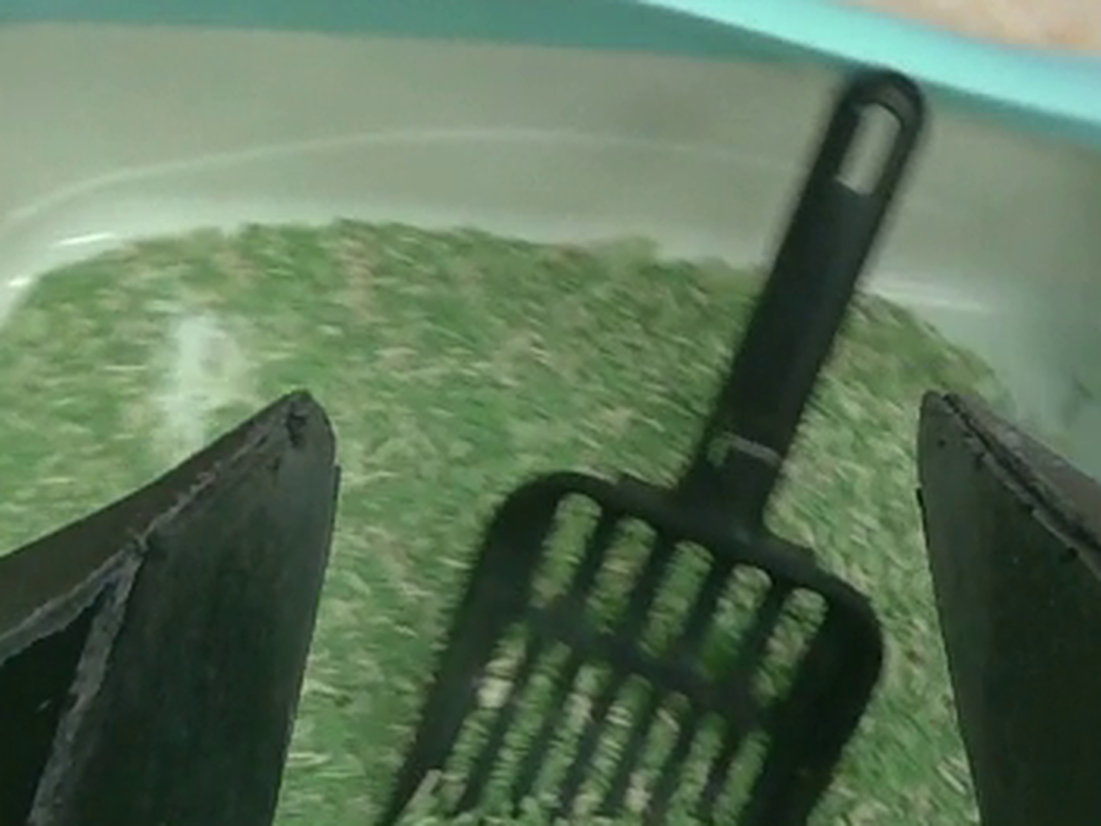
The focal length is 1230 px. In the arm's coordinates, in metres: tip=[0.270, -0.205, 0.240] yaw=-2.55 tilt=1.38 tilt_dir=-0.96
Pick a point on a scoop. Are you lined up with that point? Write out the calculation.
Scoop: pixel (680, 624)
Going straight down, the gripper lands at: (681, 707)
Offset right in the image ≈ 0.000 m
Offset up in the image ≈ 0.019 m
Image right, in the arm's axes = (cos(yaw), sin(yaw)) = (cos(-2.55), sin(-2.55)) = (-0.830, -0.558)
Image up, in the arm's axes = (-sin(yaw), cos(yaw)) = (0.558, -0.830)
Move = offset right * image right + offset up * image up = 0.000 * (-0.830, -0.558) + 0.019 * (0.558, -0.830) = (0.011, -0.016) m
Target = tip + move = (0.270, -0.205) + (0.011, -0.016) = (0.281, -0.221) m
Distance to move = sqrt(0.011^2 + (-0.016)^2) = 0.019 m
Lined up (within 0.02 m)? 0.019 < 0.02, so yes
